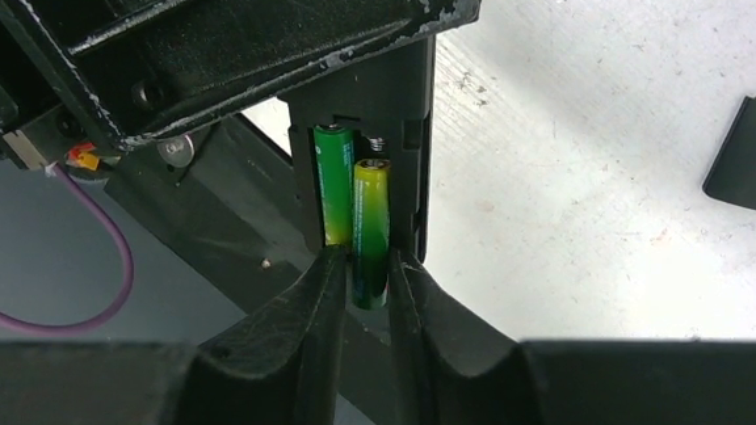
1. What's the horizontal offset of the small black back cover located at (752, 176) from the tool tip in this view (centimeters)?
right 20.2
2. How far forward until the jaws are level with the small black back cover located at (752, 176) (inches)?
3.8
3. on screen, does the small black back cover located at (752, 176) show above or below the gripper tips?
above
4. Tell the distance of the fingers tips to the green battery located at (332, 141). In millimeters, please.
38
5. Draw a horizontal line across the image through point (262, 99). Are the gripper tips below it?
yes
